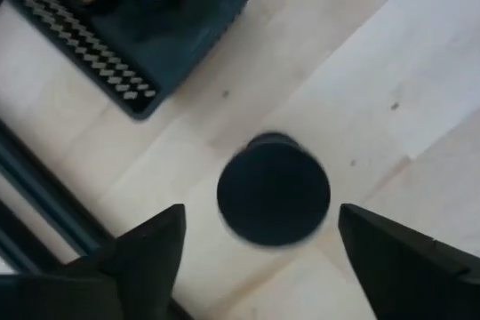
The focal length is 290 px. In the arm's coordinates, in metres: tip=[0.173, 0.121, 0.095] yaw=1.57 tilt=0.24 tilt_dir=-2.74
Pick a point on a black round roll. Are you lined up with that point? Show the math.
Black round roll: pixel (274, 188)
Going straight down, the gripper lands at: (260, 213)
Gap right in the image ≈ 0.004 m
Gap up in the image ≈ 0.010 m
Image right, in the arm's axes = (cos(yaw), sin(yaw)) = (cos(1.57), sin(1.57)) = (0.001, 1.000)
Image up, in the arm's axes = (-sin(yaw), cos(yaw)) = (-1.000, 0.001)
Move = gap right × image right + gap up × image up = 0.004 × (0.001, 1.000) + 0.010 × (-1.000, 0.001) = (-0.010, 0.004) m
New position = tip + move = (0.173, 0.121) + (-0.010, 0.004) = (0.163, 0.125) m
Distance to move = √((-0.010)² + 0.004²) = 0.011 m
Lined up (within 0.02 m)? 0.011 < 0.02, so yes
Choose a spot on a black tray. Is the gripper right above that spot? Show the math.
Black tray: pixel (125, 44)
Going straight down, the gripper lands at: (260, 213)
Gap right in the image ≈ -0.098 m
Gap up in the image ≈ 0.092 m
Image right, in the arm's axes = (cos(yaw), sin(yaw)) = (cos(1.57), sin(1.57)) = (0.001, 1.000)
Image up, in the arm's axes = (-sin(yaw), cos(yaw)) = (-1.000, 0.001)
Move = gap right × image right + gap up × image up = -0.098 × (0.001, 1.000) + 0.092 × (-1.000, 0.001) = (-0.092, -0.098) m
New position = tip + move = (0.173, 0.121) + (-0.092, -0.098) = (0.081, 0.023) m
Distance to move = √((-0.092)² + (-0.098)²) = 0.134 m
Lined up (within 0.02 m)? 0.134 ≥ 0.02, so no
